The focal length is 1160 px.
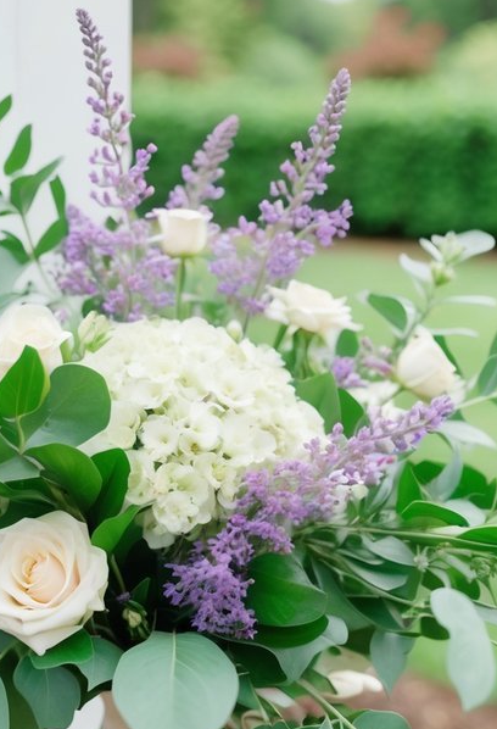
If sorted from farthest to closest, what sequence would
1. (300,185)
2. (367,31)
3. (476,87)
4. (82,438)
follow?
(367,31) > (476,87) > (300,185) > (82,438)

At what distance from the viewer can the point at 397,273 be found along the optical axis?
5.88 meters

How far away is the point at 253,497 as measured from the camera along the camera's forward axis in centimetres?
73

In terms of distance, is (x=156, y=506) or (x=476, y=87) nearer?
(x=156, y=506)

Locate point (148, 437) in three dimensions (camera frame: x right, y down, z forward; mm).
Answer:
(-62, 45, 713)

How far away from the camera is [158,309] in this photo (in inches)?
34.2

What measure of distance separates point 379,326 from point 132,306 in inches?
123

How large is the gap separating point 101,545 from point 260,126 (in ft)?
21.4

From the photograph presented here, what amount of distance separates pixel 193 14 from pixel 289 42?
5.43ft

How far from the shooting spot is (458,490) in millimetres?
882

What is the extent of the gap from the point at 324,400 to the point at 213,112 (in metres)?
6.72

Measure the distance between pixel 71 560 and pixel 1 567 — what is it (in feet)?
0.14

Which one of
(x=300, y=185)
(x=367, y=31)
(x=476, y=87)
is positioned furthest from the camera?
(x=367, y=31)

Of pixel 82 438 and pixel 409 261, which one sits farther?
pixel 409 261

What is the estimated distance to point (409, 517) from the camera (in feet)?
2.41

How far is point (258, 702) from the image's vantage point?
2.44 feet

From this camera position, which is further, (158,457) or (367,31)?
(367,31)

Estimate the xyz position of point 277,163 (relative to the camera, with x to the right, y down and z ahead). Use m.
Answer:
(0.16, -1.17, 6.83)

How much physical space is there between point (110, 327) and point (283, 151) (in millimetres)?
6275

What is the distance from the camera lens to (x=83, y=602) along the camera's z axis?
2.15ft

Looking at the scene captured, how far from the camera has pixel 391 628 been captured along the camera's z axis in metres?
0.80

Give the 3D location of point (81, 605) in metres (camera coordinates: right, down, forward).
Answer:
(-0.10, 0.14, 0.66)

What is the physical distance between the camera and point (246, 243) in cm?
89
